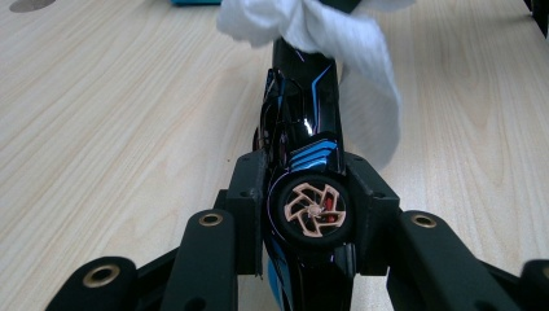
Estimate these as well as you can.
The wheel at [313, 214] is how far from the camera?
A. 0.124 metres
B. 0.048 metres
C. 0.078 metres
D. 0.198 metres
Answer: C
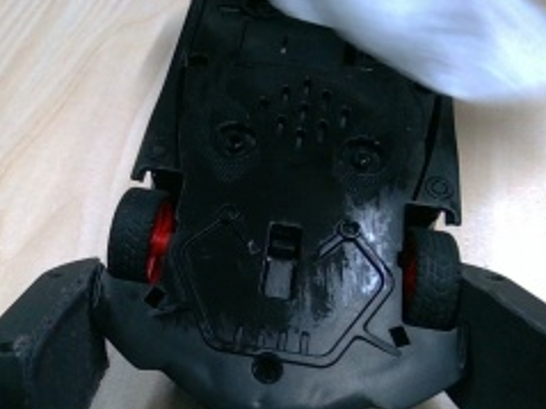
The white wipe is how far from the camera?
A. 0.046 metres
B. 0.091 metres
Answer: B
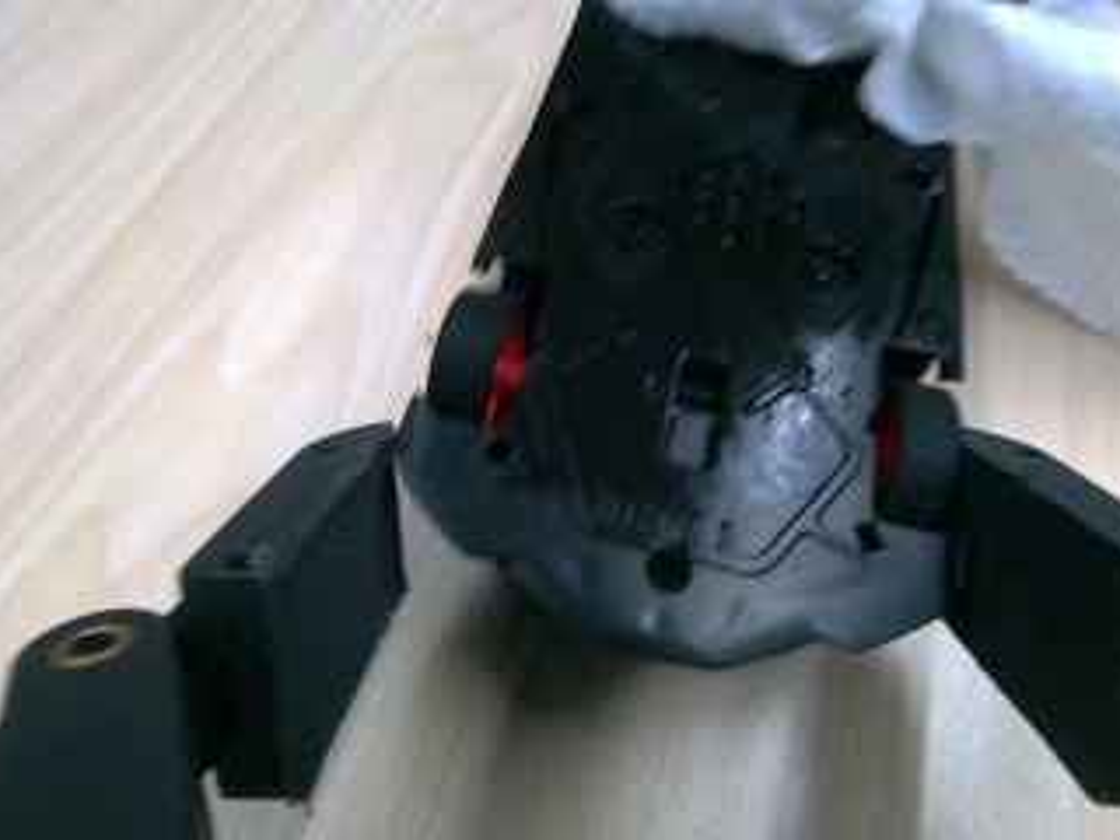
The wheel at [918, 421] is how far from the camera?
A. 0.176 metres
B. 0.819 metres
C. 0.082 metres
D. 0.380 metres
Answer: C
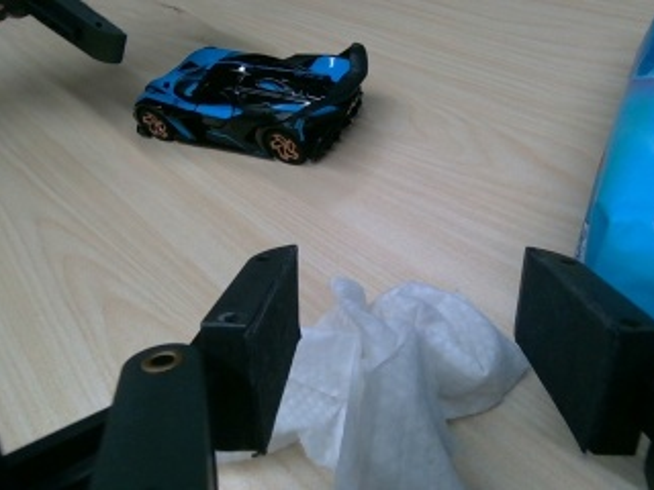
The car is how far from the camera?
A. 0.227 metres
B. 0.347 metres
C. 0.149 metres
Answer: A
